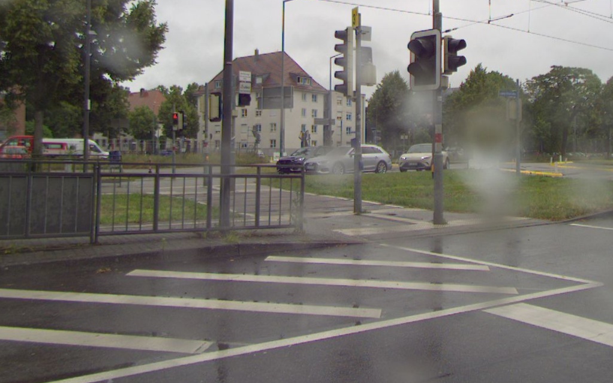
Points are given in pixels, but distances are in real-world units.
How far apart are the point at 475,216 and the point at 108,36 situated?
24744 mm

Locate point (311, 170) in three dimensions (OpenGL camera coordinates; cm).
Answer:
(23, 81, -2294)

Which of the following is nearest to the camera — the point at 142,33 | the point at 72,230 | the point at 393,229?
the point at 72,230

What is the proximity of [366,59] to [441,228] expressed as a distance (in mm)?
4482

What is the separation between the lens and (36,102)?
28.8m

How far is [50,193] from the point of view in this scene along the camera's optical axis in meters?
7.06

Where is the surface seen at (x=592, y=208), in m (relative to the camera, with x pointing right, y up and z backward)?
(5.34, -0.31, -10.79)

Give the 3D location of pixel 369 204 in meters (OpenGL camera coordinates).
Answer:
(1.37, -0.25, -12.73)

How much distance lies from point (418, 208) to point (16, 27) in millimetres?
20390

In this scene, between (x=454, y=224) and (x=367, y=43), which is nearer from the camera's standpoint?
(x=454, y=224)

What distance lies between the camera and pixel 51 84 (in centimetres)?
2876

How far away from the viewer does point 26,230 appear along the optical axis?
6.98 metres

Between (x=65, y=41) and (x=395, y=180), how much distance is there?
16.7 meters

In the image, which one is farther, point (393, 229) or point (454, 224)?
point (454, 224)

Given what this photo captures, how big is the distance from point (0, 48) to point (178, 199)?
18691 millimetres

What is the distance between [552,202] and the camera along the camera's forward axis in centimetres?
1128

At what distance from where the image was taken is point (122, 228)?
8.74m

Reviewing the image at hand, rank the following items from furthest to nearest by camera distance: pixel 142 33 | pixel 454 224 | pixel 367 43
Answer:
pixel 142 33, pixel 367 43, pixel 454 224

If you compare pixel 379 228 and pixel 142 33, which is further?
pixel 142 33

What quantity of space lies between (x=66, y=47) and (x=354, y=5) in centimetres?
1955

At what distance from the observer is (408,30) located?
384 inches

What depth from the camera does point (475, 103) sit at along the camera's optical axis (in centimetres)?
7177

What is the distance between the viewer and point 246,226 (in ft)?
27.3
